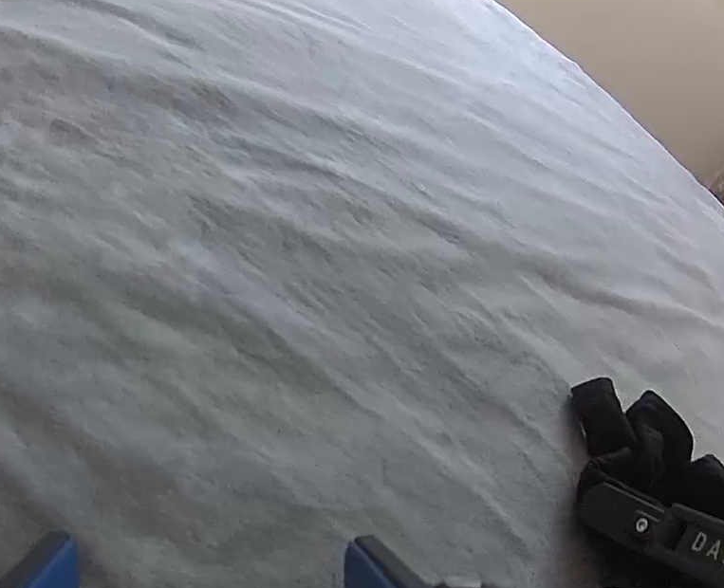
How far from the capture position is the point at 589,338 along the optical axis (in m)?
0.414

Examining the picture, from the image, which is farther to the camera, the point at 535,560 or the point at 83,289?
the point at 535,560

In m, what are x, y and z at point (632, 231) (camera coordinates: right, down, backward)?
(0.263, -0.064, -0.651)

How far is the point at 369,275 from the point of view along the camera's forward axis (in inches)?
12.14

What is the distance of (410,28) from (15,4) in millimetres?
460

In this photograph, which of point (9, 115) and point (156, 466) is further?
point (9, 115)

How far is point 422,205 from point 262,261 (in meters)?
0.140

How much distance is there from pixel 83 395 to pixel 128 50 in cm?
21.9

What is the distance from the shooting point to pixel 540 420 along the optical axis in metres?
0.314

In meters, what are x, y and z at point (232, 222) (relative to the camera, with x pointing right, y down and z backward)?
(-0.051, -0.029, -0.276)

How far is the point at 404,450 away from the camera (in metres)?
0.244

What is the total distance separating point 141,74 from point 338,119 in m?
0.125

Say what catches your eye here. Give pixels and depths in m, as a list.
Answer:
- wrinkled grey bedsheet [75, 169]: 0.245 m

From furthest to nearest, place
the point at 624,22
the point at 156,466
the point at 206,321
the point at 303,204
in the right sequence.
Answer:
the point at 624,22 > the point at 303,204 > the point at 206,321 > the point at 156,466

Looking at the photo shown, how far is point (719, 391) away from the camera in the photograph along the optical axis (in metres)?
0.524

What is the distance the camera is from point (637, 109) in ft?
7.226

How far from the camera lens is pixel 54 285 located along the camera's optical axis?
0.199 m

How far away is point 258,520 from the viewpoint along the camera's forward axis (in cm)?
18.7
